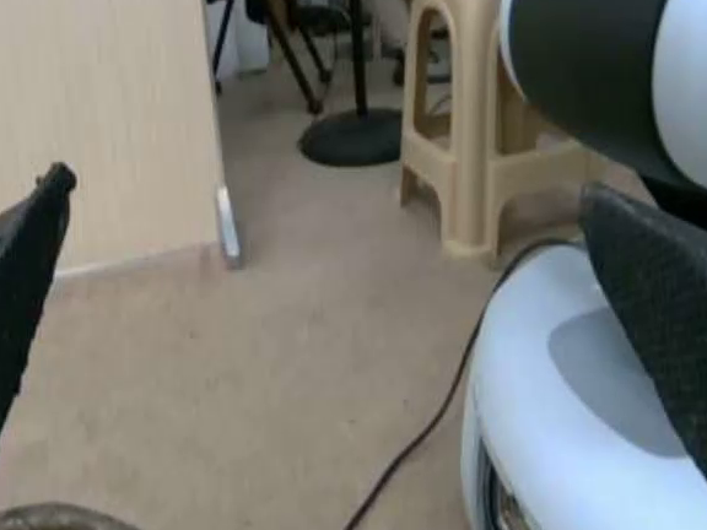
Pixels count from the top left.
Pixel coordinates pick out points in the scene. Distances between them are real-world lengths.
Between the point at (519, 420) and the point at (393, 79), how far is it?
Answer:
About 194 cm, straight-line.
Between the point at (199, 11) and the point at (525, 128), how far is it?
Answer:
About 72 cm, straight-line.
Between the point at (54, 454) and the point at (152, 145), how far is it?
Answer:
About 58 cm, straight-line.
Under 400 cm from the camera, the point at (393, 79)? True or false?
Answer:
True.
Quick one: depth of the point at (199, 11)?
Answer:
I'd estimate 122 cm.
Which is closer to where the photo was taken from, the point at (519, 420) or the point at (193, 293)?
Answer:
The point at (519, 420).
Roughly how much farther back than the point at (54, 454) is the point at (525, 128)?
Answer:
The point at (525, 128) is farther by 45 cm.
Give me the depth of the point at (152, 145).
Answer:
126 cm.
